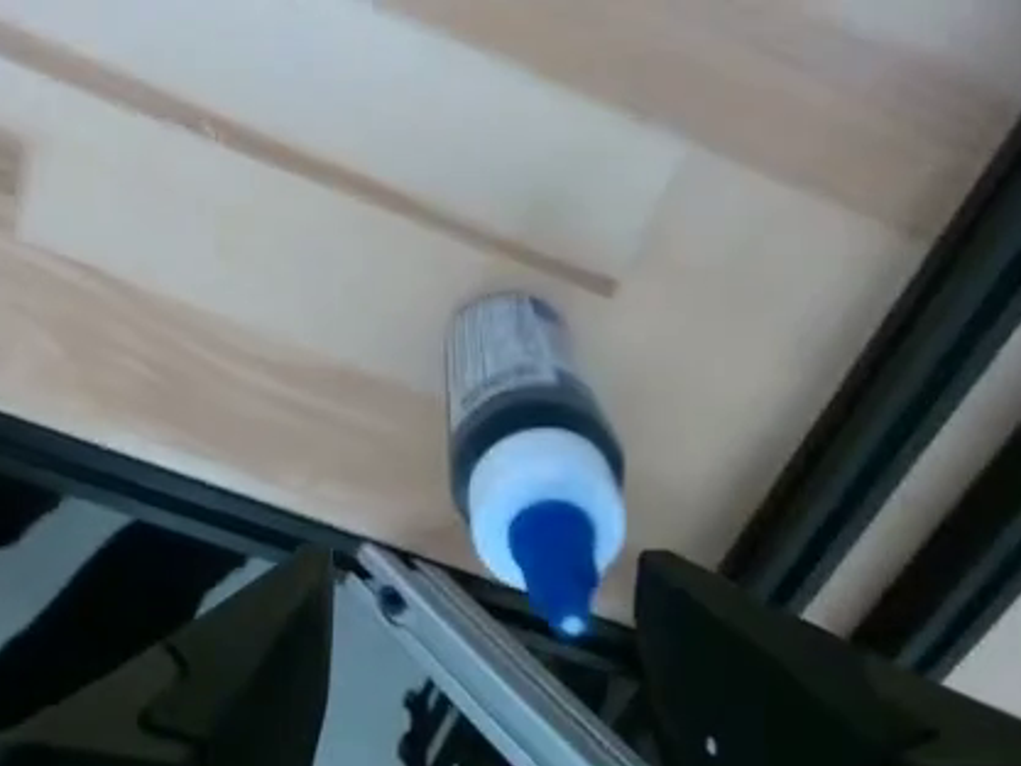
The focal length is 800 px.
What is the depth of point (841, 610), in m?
0.27
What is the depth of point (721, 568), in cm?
27.1
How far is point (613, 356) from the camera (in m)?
0.24
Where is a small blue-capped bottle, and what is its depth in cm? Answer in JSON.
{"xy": [520, 453], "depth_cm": 15.3}
